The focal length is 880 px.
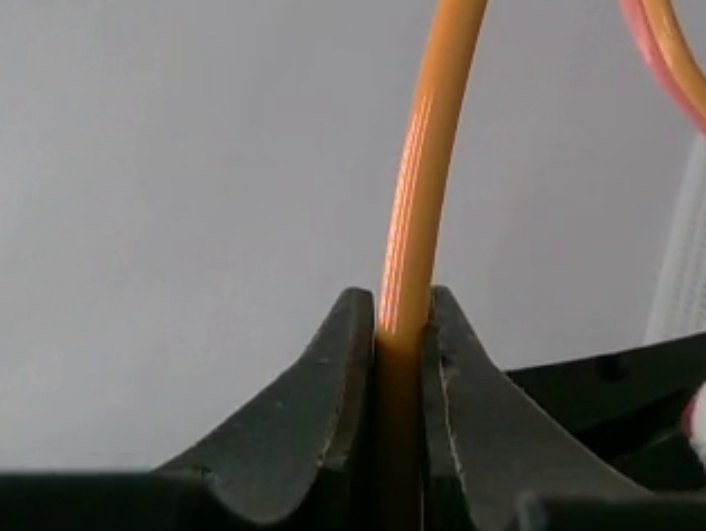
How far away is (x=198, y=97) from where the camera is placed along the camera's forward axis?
2.948ft

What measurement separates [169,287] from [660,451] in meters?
0.758

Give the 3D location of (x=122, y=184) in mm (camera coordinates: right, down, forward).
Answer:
(-232, -83, 904)

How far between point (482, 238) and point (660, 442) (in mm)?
742

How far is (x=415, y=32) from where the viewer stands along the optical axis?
2.977ft

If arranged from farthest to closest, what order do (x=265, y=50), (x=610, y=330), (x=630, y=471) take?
(x=610, y=330) > (x=265, y=50) > (x=630, y=471)

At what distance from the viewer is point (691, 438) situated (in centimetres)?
20.5

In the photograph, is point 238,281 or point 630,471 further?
point 238,281

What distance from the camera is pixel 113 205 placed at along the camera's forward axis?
2.971ft

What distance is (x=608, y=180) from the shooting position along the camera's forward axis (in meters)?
0.949

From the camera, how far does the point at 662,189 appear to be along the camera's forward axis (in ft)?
3.135

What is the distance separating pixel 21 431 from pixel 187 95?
0.376 meters

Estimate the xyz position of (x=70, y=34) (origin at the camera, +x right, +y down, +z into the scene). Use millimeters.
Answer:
(-282, -232, 882)

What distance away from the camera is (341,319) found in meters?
0.126

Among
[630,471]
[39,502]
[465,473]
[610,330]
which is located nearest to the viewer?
[39,502]

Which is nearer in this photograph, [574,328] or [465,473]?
[465,473]

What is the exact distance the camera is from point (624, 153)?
0.947 m

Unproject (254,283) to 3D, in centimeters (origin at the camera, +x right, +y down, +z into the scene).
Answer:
(-10.0, 1.7, 92.7)

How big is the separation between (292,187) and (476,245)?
206 mm

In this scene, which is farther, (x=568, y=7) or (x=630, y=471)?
(x=568, y=7)

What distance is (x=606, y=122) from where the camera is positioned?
94.1 cm

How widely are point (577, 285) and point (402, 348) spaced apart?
2.887ft

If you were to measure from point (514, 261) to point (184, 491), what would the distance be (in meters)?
0.933
